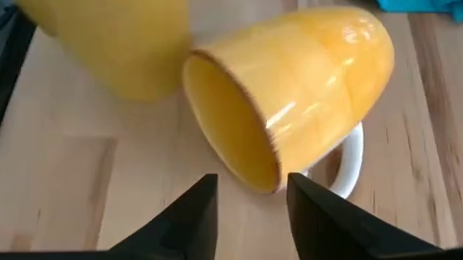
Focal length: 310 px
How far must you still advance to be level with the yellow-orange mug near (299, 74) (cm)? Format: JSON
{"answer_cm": 4.3}
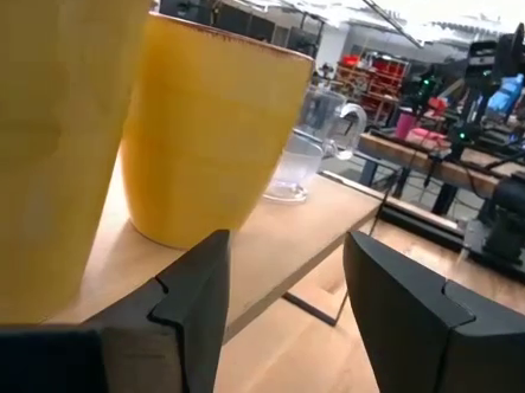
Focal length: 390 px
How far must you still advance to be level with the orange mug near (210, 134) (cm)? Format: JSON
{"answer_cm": 6.5}
